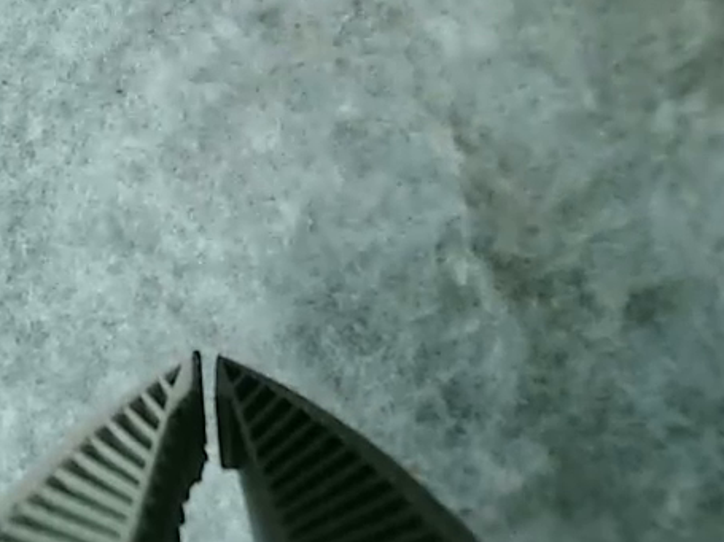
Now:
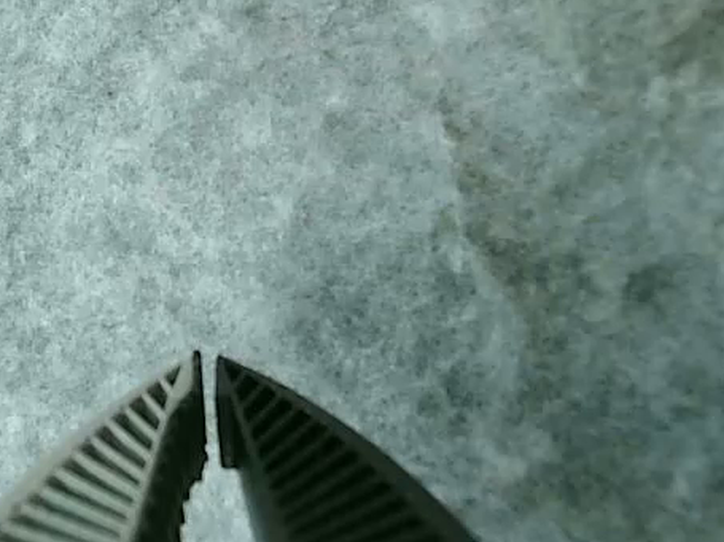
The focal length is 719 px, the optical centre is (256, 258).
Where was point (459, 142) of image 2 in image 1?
[467, 156]
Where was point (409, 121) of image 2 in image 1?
[419, 133]
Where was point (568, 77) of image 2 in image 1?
[578, 97]
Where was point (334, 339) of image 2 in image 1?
[336, 345]
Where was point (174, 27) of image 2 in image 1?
[187, 28]
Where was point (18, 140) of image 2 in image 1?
[24, 133]
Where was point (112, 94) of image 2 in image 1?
[121, 92]
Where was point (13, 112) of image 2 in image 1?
[20, 105]
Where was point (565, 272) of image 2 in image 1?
[568, 289]
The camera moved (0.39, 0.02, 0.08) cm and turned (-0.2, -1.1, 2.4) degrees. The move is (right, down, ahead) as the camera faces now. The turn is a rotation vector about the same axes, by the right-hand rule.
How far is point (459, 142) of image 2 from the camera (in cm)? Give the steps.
In image 1: (467, 156)
Lens distortion: small
Corrected for the turn = (467, 156) rotated by (0.2, 1.1, -2.4) degrees = (478, 144)
Disparity in x = 478 - 459 = 19 px
Pixels from centre = 478 - 256 = 222 px
Depth = (focal length * move right - pixels from centre * move ahead) / disparity = (719 * 0.39 - 222 * 0.08) / 19 = (280.41 - 17.76) / 19 = 262.65 / 19 = 13.8 cm
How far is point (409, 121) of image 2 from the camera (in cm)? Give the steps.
In image 1: (419, 133)
Lens distortion: small
Corrected for the turn = (419, 133) rotated by (0.2, 1.1, -2.4) degrees = (428, 123)
Disparity in x = 428 - 409 = 19 px
Pixels from centre = 428 - 256 = 172 px
Depth = (focal length * move right - pixels from centre * move ahead) / disparity = (719 * 0.39 - 172 * 0.08) / 19 = (280.41 - 13.76) / 19 = 266.65 / 19 = 14.0 cm
